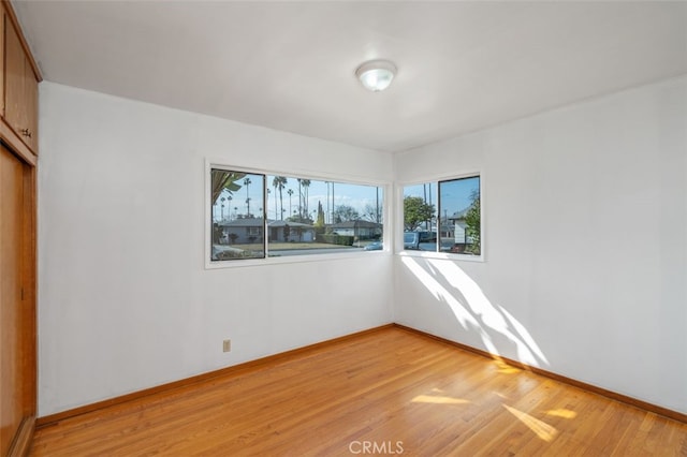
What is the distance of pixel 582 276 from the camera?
112 inches

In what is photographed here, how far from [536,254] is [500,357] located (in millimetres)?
1168

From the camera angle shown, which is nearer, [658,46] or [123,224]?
[658,46]

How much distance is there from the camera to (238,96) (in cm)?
268

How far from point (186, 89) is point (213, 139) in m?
0.64

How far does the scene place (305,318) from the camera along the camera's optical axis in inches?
148

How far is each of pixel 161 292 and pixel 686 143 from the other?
4.29 metres

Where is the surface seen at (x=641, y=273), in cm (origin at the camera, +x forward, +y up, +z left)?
(254, -35, -235)

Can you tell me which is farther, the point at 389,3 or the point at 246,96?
the point at 246,96

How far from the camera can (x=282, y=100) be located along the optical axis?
277cm

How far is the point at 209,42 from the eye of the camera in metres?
1.92

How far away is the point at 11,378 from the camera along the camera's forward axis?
1924mm

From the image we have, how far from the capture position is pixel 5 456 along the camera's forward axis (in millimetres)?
1782

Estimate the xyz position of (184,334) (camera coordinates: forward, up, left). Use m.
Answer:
(2.94, -0.96, 1.45)

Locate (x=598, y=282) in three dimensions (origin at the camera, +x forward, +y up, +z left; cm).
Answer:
(275, -46, -218)

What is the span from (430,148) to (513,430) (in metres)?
3.12

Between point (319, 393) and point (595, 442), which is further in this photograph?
point (319, 393)

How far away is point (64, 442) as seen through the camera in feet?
7.04

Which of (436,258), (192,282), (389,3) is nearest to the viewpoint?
(389,3)

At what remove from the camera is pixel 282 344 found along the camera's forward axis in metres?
3.56

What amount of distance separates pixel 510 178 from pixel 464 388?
2111mm

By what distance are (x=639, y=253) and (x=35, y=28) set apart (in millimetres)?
4312

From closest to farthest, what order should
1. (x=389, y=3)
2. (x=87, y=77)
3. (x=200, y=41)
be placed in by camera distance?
1. (x=389, y=3)
2. (x=200, y=41)
3. (x=87, y=77)
